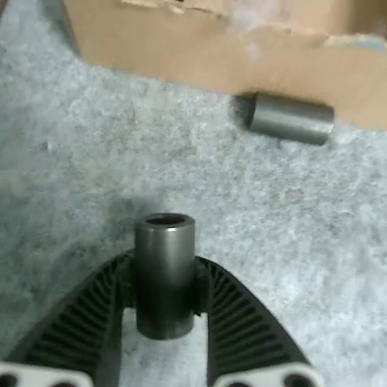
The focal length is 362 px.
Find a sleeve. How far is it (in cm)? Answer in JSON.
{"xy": [166, 243], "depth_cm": 10.6}
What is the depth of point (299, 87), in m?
0.157
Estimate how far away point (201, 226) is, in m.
0.152
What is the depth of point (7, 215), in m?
0.146
